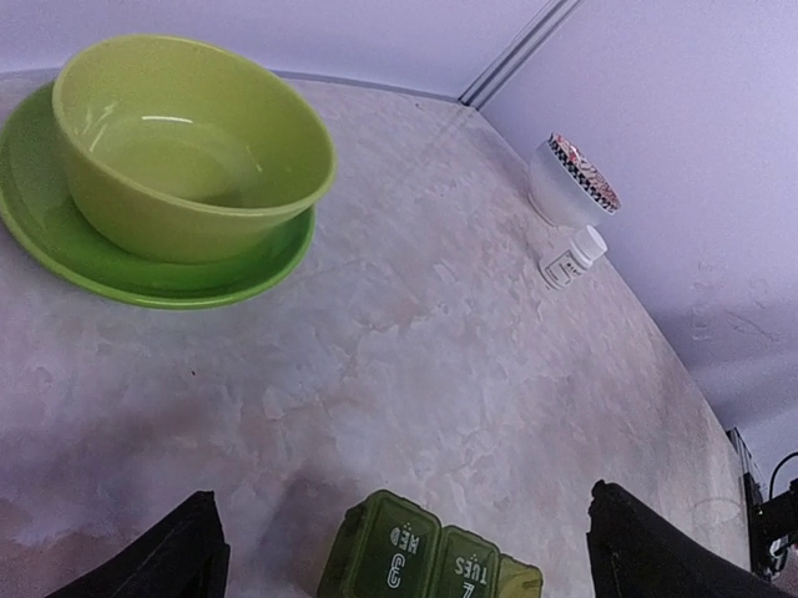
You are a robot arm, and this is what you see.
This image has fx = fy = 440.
Fingertips to the small white bottle: how far, in centimetres?
Answer:
31.7
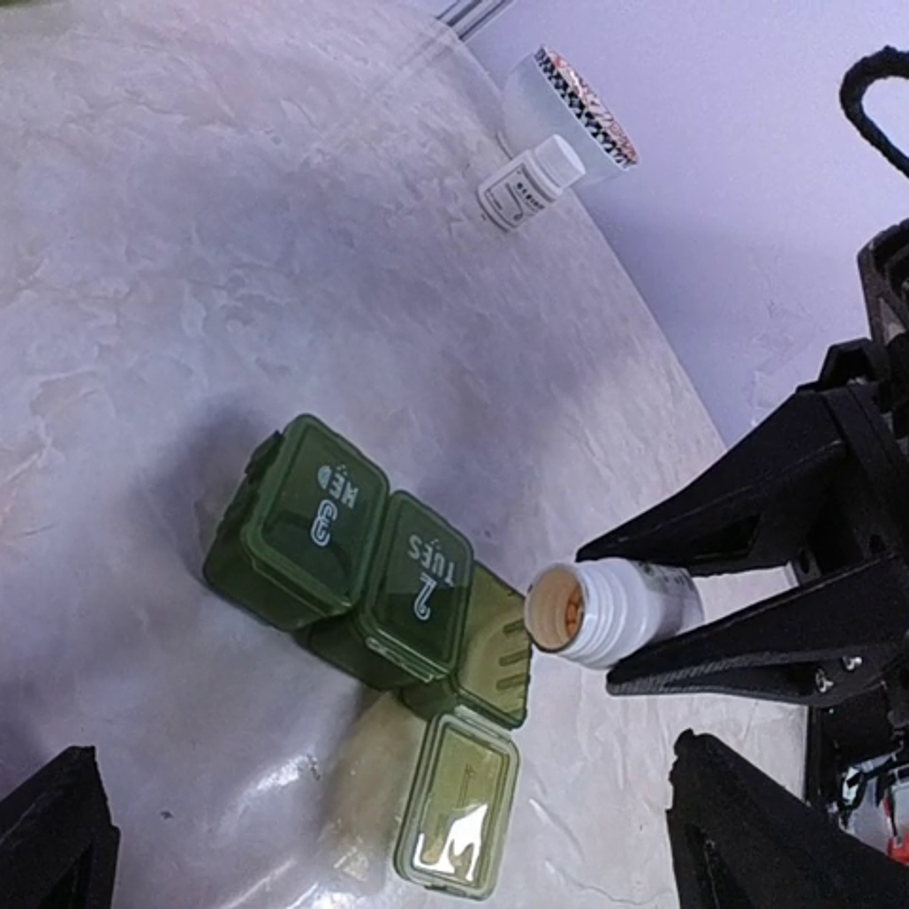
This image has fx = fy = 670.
Fingertips to the small white bottle at <536, 178>: how far, in centimetres?
Answer:
33.7
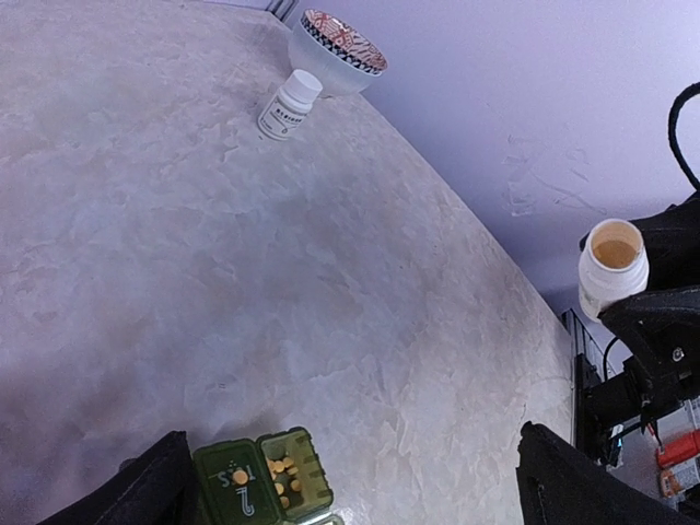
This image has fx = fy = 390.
Fingertips to the small white bottle at <286, 112>: how far, in centimetres?
Answer:
27.5
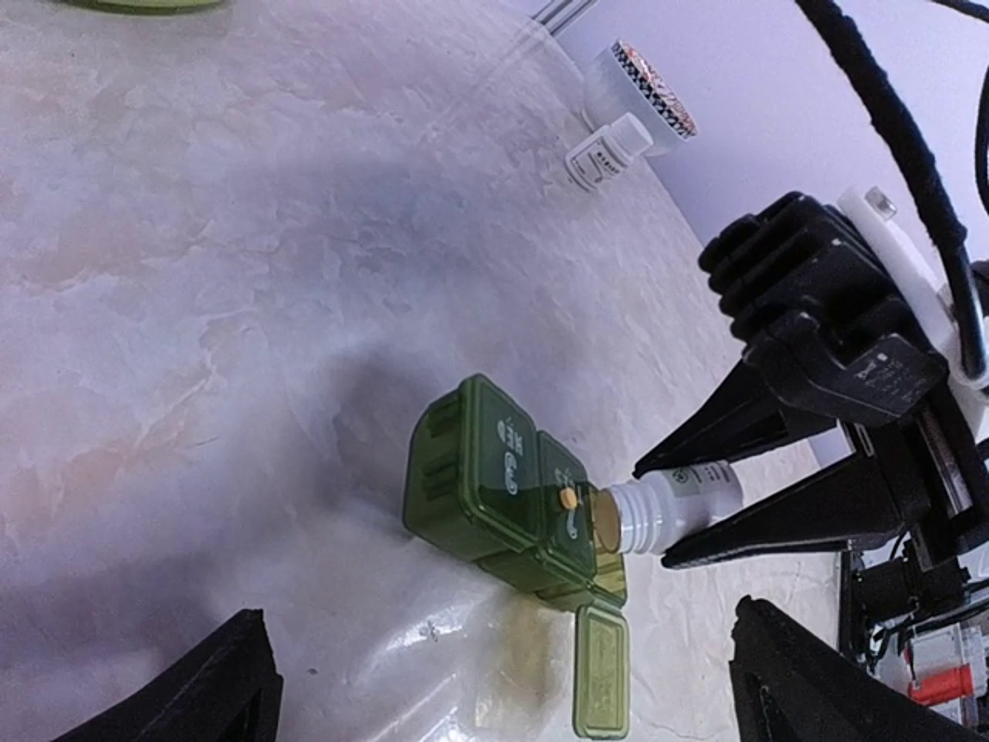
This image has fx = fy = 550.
Fingertips to the small white bottle at <609, 150>: how far, in centimetres?
Answer:
33.6
